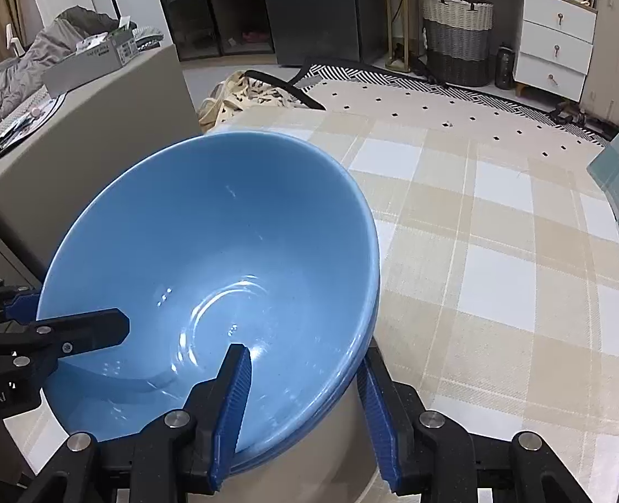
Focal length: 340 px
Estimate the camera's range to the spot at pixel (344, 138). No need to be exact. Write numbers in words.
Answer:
forty-four centimetres
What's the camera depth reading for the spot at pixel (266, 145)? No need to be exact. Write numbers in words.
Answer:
sixteen centimetres
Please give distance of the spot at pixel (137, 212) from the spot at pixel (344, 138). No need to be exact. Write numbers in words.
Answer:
thirty-three centimetres
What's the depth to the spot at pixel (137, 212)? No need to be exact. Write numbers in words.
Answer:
eighteen centimetres
